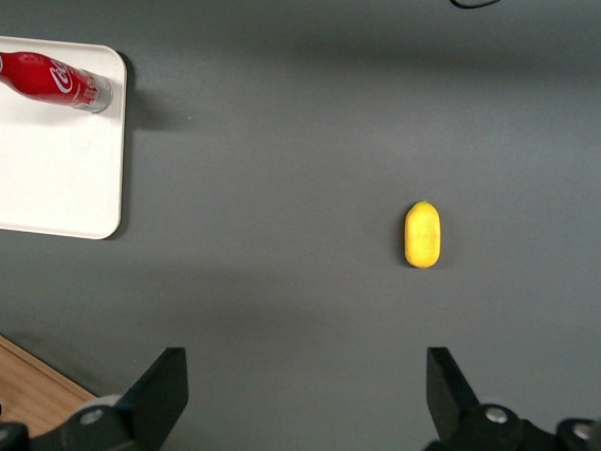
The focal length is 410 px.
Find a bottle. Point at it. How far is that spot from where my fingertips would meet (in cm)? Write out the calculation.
Where the fingertips would meet: pixel (302, 355), depth ≈ 15.5 cm
Bottle: pixel (51, 78), depth ≈ 45.5 cm
Forward = object depth - fingertip depth = 45.5 - 15.5 = 30.0 cm
Right of the fingertips ≈ -30.2 cm
Down from the fingertips ≈ -20.7 cm
Distance = sqrt(forward^2 + right^2 + down^2) = sqrt(30.0^2 + (-30.2)^2 + (-20.7)^2) = 47.3 cm
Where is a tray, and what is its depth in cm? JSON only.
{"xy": [48, 178], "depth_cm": 58.0}
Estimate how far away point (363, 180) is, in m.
0.570
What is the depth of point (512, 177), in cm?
56.5
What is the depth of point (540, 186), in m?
0.565
